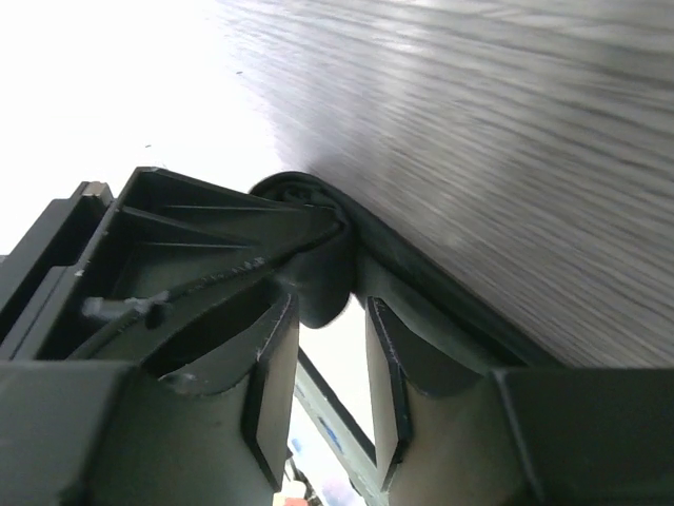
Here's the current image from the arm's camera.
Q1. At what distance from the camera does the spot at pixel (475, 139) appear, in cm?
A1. ~9.9 cm

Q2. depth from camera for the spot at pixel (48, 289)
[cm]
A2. ~11.6 cm

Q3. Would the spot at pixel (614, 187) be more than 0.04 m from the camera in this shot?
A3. yes

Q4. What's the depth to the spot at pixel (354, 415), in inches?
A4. ~12.3 in

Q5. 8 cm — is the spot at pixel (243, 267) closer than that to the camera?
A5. no

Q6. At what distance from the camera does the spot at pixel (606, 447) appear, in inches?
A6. ~1.2 in

